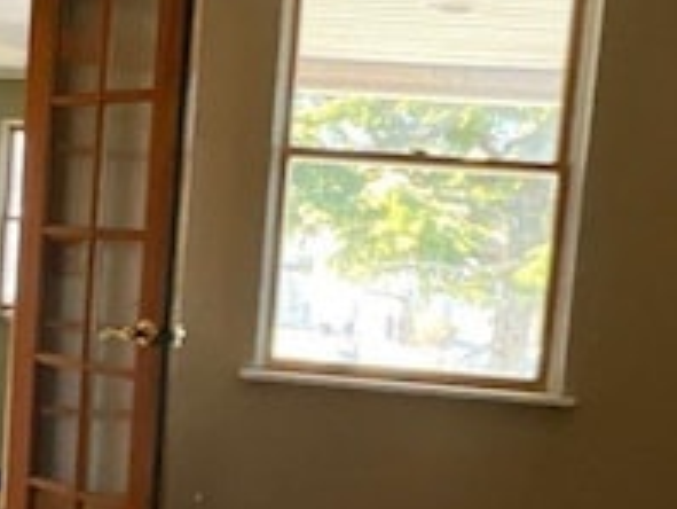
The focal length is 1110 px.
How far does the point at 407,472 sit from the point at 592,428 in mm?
509

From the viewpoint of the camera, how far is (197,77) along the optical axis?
3058 millimetres

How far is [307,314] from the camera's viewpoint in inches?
126

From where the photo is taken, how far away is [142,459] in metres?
2.70

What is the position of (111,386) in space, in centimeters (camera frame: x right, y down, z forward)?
(-61, 36, 293)

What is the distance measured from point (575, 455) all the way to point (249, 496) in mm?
895

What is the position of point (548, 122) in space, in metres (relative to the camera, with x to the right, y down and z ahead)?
(0.55, -0.36, 3.23)

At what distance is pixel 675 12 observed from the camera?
3.16 m

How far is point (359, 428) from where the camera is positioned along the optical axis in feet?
10.3

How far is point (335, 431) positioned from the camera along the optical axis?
10.3ft

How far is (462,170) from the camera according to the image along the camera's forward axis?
3201 millimetres

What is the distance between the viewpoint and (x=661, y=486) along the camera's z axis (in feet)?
10.5

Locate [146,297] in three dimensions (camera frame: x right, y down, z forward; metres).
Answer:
(-0.48, 0.11, 2.70)

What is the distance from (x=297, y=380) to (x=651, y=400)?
3.10 feet

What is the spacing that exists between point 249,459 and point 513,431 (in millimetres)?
726

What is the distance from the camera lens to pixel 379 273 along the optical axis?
126 inches

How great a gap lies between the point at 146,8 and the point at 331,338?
3.43 ft

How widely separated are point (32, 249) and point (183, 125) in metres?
0.65
